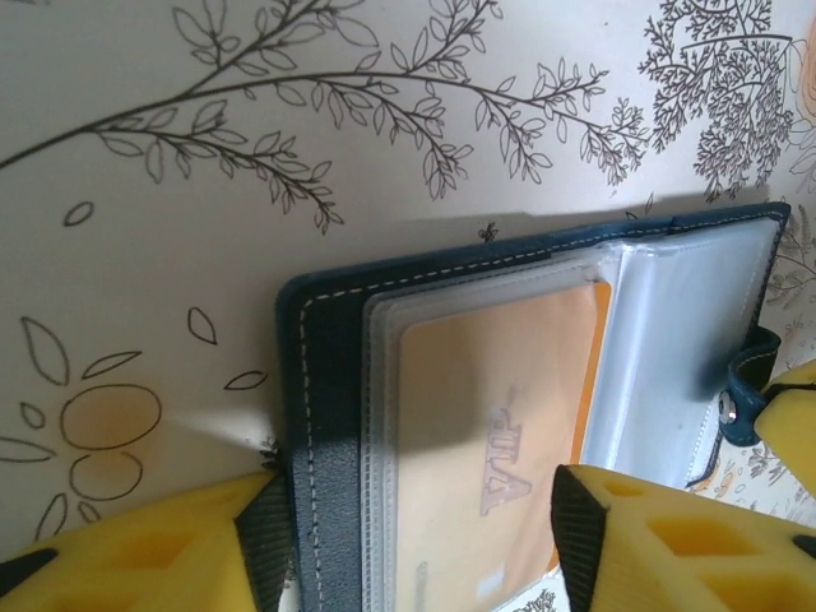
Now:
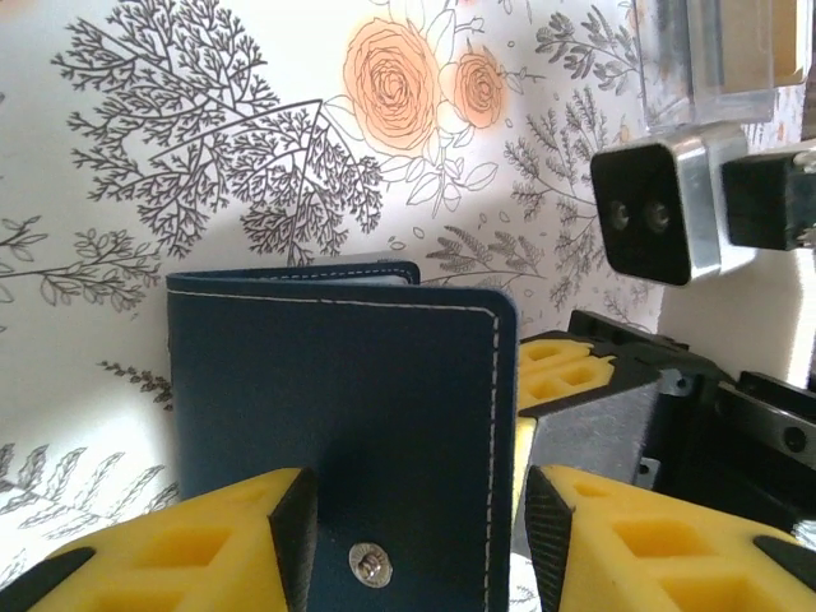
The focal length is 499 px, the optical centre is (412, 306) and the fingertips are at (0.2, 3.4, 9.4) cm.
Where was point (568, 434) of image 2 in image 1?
out of view
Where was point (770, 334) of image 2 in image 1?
out of view
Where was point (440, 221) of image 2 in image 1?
[799, 198]
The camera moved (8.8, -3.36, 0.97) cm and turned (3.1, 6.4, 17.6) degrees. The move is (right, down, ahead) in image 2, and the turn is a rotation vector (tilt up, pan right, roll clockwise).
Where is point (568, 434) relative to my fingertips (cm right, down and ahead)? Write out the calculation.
Match in image 1: out of view, so can't triangulate
Estimated depth ≈ 11.8 cm
Right of the camera = (x - centre x) * depth / focal length = (568 - 412) * 11.8 / 499 = 3.7 cm
Down from the camera = (y - centre y) * depth / focal length = (434 - 306) * 11.8 / 499 = 3.0 cm
From the fingertips = (right, down, depth) - fingertips = (3.7, 3.0, 11.8) - (0.2, 3.4, 9.4) = (3.5, -0.4, 2.4) cm
If I closed now, would that point be between the fingertips? no
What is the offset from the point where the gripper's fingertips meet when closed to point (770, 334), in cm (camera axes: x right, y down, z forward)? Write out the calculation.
Match in image 1: out of view, so can't triangulate
Estimated depth ≈ 14.0 cm
Right of the camera ≈ 10.2 cm
Down from the camera ≈ 0.8 cm
From the fingertips = (right, down, depth) - fingertips = (10.2, 0.8, 14.0) - (0.2, 3.4, 9.4) = (10.0, -2.6, 4.6) cm
If I closed now, would that point be between the fingertips? no
